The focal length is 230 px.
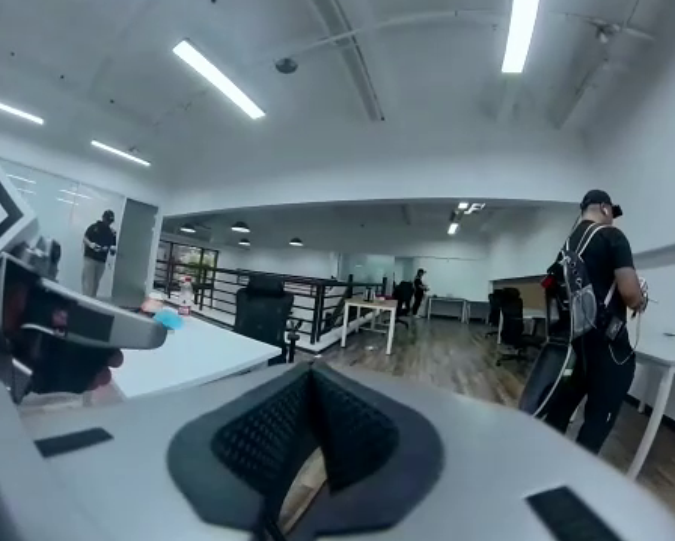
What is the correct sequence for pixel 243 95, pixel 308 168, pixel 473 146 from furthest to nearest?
pixel 308 168 → pixel 473 146 → pixel 243 95

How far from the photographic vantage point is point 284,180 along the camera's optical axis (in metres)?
3.689

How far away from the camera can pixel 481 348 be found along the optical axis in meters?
3.945

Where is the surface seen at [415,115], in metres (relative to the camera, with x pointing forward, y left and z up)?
(2.877, -1.193, 2.242)

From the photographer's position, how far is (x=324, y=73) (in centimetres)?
236.8

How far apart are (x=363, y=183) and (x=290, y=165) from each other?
4.719ft

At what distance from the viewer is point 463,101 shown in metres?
2.453

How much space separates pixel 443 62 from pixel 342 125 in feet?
5.855

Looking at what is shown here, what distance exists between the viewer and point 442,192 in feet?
8.874

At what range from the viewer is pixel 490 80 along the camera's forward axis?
6.563 ft

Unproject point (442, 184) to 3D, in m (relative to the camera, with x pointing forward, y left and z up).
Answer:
(2.711, -1.361, 1.075)

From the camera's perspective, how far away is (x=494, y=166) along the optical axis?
8.109ft

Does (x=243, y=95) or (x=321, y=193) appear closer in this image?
(x=243, y=95)

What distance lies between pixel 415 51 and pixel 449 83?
2.127ft

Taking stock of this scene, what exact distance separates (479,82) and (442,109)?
673mm

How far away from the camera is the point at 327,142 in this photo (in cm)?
338.8

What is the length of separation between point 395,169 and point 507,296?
2631mm

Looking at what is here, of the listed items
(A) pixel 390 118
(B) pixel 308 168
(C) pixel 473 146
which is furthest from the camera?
(B) pixel 308 168

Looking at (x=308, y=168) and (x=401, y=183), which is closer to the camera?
(x=401, y=183)

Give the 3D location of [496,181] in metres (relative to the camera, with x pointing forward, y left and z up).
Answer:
(2.457, -2.001, 1.058)

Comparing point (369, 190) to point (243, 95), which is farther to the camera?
point (369, 190)

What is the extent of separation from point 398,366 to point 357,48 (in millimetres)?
3847

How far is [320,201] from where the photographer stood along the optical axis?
3384 mm
